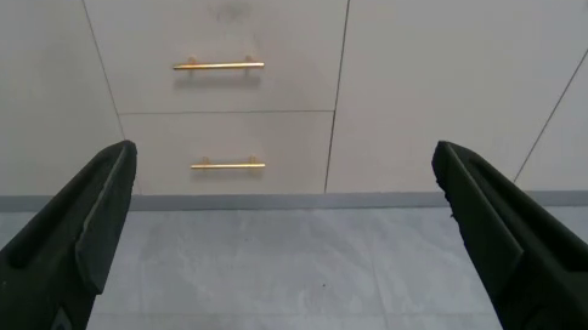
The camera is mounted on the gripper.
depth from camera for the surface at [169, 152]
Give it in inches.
31.1 inches
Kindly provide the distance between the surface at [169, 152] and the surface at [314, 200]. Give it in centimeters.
36.6 centimeters
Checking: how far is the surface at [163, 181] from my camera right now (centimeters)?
85.2 centimeters
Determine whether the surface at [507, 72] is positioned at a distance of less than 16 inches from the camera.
no
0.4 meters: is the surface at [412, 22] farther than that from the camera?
yes
